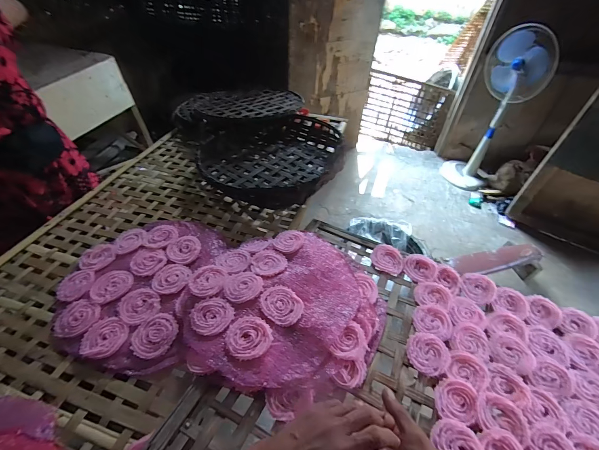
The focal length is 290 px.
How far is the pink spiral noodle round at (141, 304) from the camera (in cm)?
57.7
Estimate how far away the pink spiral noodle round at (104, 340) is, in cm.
53.0
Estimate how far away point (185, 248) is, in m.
0.670
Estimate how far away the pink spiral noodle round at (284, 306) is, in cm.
54.7
